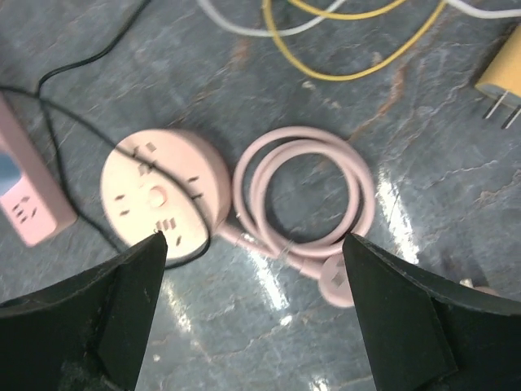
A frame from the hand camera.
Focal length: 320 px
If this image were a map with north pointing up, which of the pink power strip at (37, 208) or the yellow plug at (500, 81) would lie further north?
the yellow plug
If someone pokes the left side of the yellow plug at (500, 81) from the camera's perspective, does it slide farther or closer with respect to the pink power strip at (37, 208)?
farther
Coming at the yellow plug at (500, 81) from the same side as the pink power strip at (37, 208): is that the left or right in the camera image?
left
